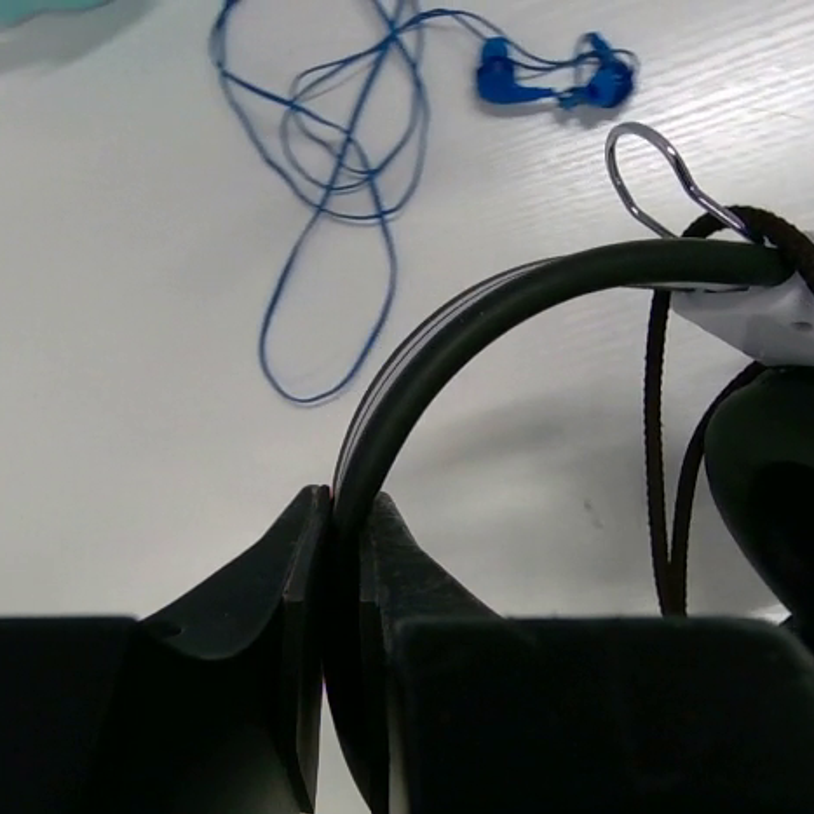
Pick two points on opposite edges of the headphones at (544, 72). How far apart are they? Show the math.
Real span ≈ 5.7 cm
Edges: (476, 75), (632, 69)
Span in pixels = sqrt((632 - 476)^2 + (75 - 69)^2) = 156 px
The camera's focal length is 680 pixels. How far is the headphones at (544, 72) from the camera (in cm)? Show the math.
Depth = focal length * real span / span in pixels = 680 * 5.7 / 156 = 24.8 cm
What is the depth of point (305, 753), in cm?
9.1
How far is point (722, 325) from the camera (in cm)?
13.9
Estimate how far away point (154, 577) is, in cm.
32.5
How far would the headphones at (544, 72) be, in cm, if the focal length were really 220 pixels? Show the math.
Depth = focal length * real span / span in pixels = 220 * 5.7 / 156 = 8.0 cm
